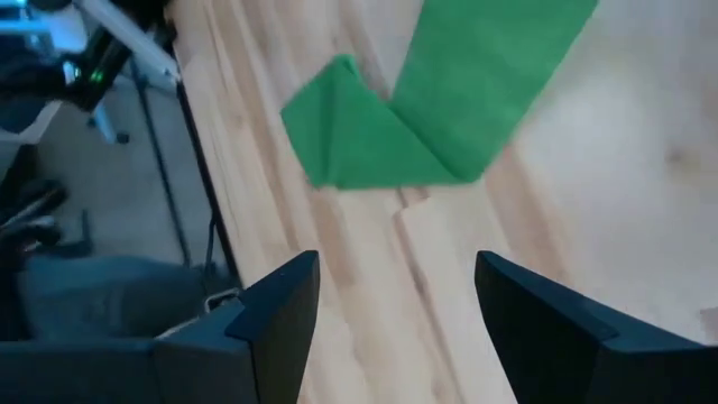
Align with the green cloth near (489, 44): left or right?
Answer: Right.
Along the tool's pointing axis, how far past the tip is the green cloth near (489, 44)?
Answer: Approximately 18.9 cm.
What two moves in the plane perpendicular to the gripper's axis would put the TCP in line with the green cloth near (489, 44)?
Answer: Right 7.9 cm, then up 7.2 cm.
